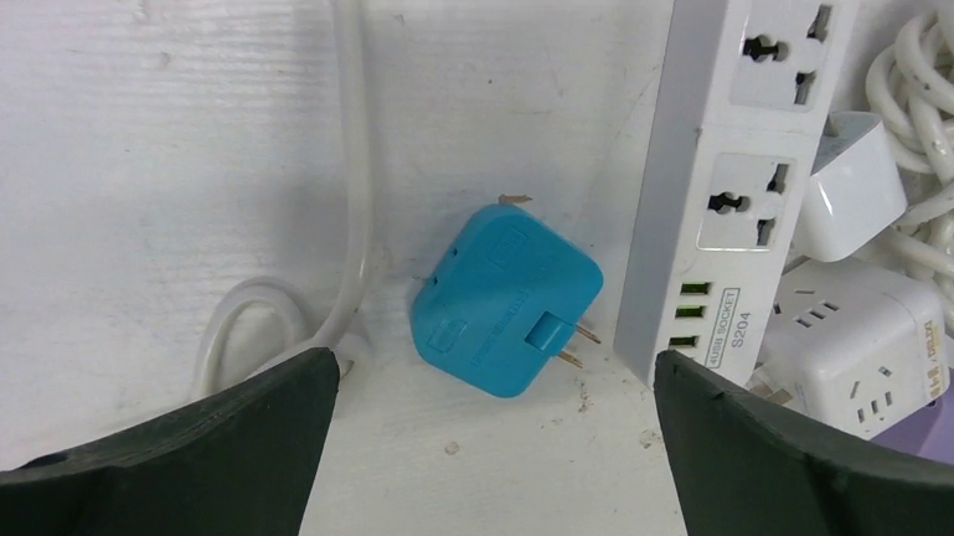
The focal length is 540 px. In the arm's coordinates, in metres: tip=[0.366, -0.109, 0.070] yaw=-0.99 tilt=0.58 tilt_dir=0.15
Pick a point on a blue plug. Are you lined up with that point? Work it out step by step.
Blue plug: at (504, 304)
Spot straight below the gripper: (465, 302)
Gap right in the picture ~ 0.014 m
Gap up in the picture ~ -0.002 m
Picture right, in the arm's axes = (cos(yaw), sin(yaw)) = (cos(-0.99), sin(-0.99)) = (0.549, -0.836)
Picture up, in the arm's axes = (-sin(yaw), cos(yaw)) = (0.836, 0.549)
Move = gap right * picture right + gap up * picture up = 0.014 * (0.549, -0.836) + (-0.002) * (0.836, 0.549) = (0.006, -0.013) m
Target = tip + move = (0.366, -0.109) + (0.006, -0.013) = (0.372, -0.122) m
Length of the move = sqrt(0.006**2 + (-0.013)**2) = 0.014 m
Lined up (within 0.02 m)? 0.014 < 0.02, so yes
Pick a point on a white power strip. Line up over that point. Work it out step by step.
White power strip: at (733, 180)
Spot straight below the gripper: (465, 302)
Gap right in the picture ~ 0.091 m
Gap up in the picture ~ 0.042 m
Picture right, in the arm's axes = (cos(yaw), sin(yaw)) = (cos(-0.99), sin(-0.99)) = (0.549, -0.836)
Picture up, in the arm's axes = (-sin(yaw), cos(yaw)) = (0.836, 0.549)
Move = gap right * picture right + gap up * picture up = 0.091 * (0.549, -0.836) + 0.042 * (0.836, 0.549) = (0.085, -0.053) m
Target = tip + move = (0.366, -0.109) + (0.085, -0.053) = (0.451, -0.162) m
Length of the move = sqrt(0.085**2 + (-0.053)**2) = 0.100 m
Lined up before the move (within 0.02 m)? 0.100 >= 0.02, so no
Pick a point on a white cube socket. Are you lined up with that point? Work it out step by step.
White cube socket: at (859, 348)
Spot straight below the gripper: (465, 302)
Gap right in the picture ~ 0.137 m
Gap up in the picture ~ -0.016 m
Picture right, in the arm's axes = (cos(yaw), sin(yaw)) = (cos(-0.99), sin(-0.99)) = (0.549, -0.836)
Picture up, in the arm's axes = (-sin(yaw), cos(yaw)) = (0.836, 0.549)
Move = gap right * picture right + gap up * picture up = 0.137 * (0.549, -0.836) + (-0.016) * (0.836, 0.549) = (0.062, -0.123) m
Target = tip + move = (0.366, -0.109) + (0.062, -0.123) = (0.428, -0.232) m
Length of the move = sqrt(0.062**2 + (-0.123)**2) = 0.138 m
Lined up (within 0.02 m)? 0.138 >= 0.02, so no
